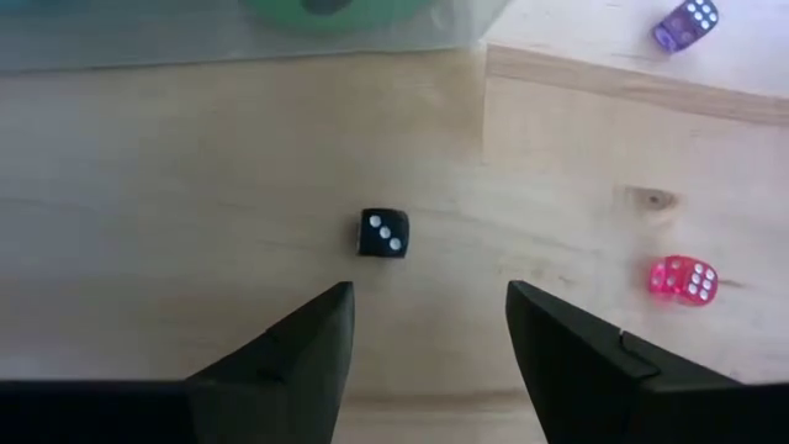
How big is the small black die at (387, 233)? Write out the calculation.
Real size ≈ 1.4 cm
Opposite edges: (359, 233), (408, 233)
Apparent size = 408 - 359 = 49 px
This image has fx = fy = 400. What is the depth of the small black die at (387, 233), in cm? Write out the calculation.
Depth = focal length × real size / apparent size = 400 × 1.4 / 49 = 11.4 cm
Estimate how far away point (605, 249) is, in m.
0.137
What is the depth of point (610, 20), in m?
0.146
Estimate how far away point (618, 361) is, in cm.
6.3
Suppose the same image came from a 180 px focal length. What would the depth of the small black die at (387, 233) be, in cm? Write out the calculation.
Depth = focal length × real size / apparent size = 180 × 1.4 / 49 = 5.1 cm
